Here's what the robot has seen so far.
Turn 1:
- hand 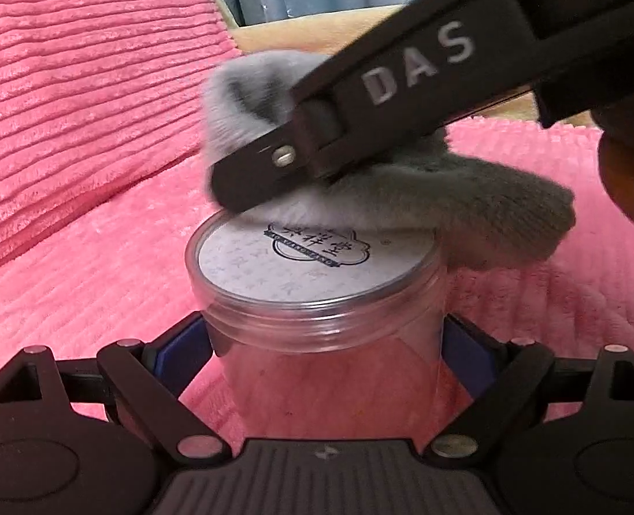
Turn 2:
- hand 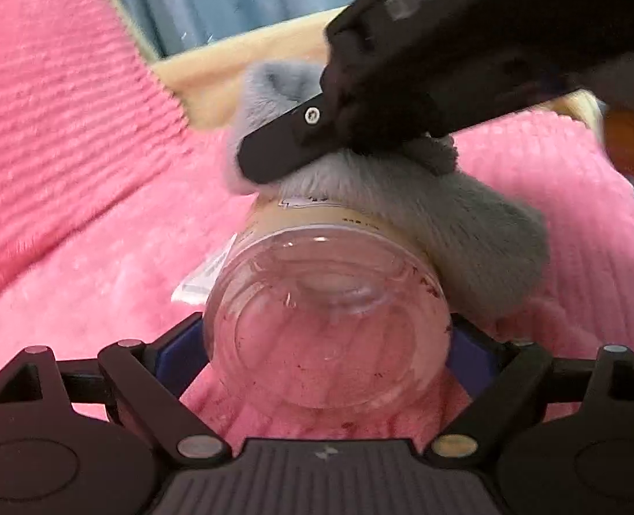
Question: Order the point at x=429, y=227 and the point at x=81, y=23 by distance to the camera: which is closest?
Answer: point at x=429, y=227

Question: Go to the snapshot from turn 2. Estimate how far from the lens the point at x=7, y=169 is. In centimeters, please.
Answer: 34.7

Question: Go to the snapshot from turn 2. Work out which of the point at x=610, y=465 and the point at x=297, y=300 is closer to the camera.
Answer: point at x=610, y=465

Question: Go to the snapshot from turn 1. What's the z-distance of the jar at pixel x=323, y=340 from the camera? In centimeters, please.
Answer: 10.5

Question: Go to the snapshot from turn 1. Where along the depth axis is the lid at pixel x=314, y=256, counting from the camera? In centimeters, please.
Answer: 12.0

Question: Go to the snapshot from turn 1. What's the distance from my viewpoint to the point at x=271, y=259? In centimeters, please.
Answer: 12.0

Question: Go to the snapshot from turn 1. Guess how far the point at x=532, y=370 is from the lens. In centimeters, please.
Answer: 8.1

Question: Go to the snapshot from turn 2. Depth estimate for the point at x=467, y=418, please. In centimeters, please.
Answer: 6.9

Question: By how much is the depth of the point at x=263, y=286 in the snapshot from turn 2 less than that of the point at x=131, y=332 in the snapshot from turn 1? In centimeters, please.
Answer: 11.1

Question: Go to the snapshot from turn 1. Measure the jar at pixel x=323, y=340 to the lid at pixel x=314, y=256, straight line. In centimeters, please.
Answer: 2.5

